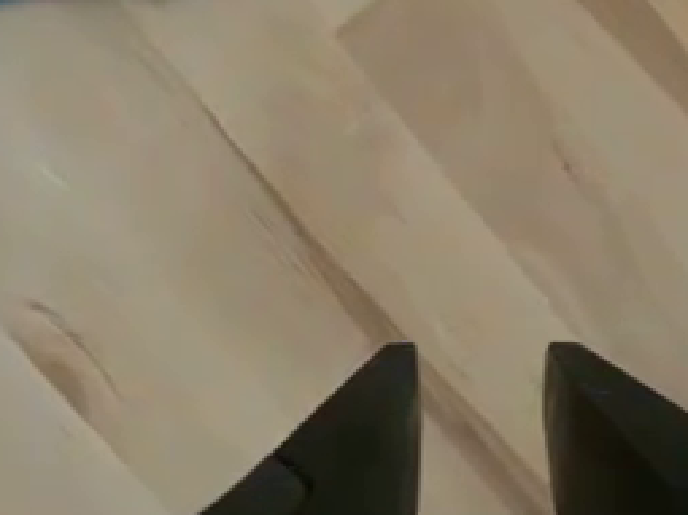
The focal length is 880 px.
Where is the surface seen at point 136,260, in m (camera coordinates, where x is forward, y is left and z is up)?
(0.280, 0.065, -0.001)

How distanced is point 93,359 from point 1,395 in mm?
29

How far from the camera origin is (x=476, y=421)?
0.959ft

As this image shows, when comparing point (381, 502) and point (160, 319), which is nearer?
point (381, 502)

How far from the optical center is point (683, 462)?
0.230 feet

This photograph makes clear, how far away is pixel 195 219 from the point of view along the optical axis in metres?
0.28

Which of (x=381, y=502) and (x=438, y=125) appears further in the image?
(x=438, y=125)

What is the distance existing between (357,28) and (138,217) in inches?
3.63

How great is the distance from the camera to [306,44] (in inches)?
11.02

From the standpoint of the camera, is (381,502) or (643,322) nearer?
(381,502)

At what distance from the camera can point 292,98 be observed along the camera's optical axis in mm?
281

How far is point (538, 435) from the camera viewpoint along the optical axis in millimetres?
295

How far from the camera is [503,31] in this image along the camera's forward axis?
0.28 metres

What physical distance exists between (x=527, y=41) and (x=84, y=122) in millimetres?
145

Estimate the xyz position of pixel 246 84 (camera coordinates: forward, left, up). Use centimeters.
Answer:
(27.9, 3.0, 5.5)

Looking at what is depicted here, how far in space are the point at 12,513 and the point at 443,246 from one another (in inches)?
6.29

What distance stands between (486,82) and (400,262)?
0.07 meters

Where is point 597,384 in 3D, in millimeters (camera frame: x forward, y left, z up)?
(89, -27, -13)

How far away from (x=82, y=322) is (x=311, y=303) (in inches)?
2.82

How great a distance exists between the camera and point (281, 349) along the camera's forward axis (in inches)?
11.25

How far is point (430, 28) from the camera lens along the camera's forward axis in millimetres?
283
